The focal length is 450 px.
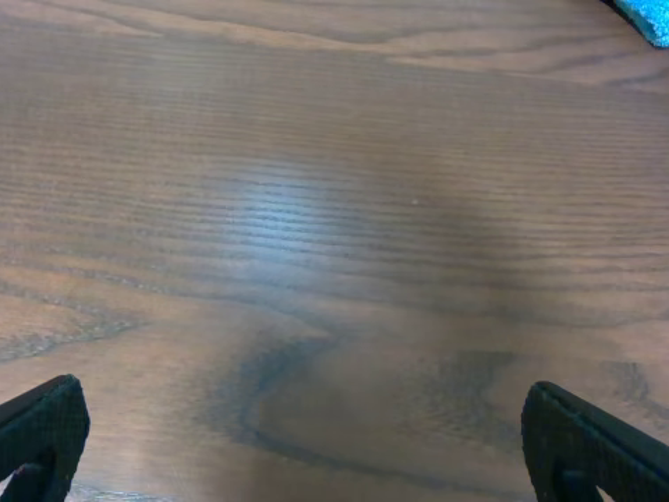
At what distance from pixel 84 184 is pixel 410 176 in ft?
0.535

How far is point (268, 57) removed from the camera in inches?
10.58

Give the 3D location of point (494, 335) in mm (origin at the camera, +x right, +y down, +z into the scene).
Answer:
(70, 37, 204)

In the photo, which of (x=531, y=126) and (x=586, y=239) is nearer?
(x=586, y=239)

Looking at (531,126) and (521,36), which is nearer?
(531,126)

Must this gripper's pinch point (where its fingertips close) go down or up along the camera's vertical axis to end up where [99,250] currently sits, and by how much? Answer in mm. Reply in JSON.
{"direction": "up", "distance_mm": 35}

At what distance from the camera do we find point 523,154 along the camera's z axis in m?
0.259

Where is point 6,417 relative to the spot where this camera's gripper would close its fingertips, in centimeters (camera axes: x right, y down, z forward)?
(-4.6, -0.7, -2.5)

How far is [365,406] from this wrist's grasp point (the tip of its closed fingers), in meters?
0.093

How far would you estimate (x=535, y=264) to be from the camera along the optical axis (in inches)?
8.87

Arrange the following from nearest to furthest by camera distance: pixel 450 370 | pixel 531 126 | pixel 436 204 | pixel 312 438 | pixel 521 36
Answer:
pixel 312 438 → pixel 450 370 → pixel 436 204 → pixel 531 126 → pixel 521 36

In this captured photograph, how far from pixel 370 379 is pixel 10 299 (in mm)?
153

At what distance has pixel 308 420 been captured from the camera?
0.574 ft

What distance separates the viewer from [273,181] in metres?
0.226

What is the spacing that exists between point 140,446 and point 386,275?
12.3 centimetres

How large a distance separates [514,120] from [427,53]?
70mm

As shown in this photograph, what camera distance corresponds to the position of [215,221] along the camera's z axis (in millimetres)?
210

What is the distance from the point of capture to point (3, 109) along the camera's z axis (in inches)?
8.76

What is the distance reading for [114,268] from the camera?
19.1 cm

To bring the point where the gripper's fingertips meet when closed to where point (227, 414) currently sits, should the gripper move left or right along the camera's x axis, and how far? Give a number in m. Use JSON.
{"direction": "left", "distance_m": 0.034}

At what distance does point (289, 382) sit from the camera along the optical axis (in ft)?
0.592

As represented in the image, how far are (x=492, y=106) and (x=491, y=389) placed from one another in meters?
0.168

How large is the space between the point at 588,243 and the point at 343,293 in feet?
0.427

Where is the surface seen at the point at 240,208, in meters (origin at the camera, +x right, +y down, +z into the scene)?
(-0.045, -0.020, 0.215)

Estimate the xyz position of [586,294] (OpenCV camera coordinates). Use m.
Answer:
(0.118, 0.021, 0.221)

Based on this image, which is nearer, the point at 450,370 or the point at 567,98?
the point at 450,370

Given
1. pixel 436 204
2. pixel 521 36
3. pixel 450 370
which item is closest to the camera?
pixel 450 370
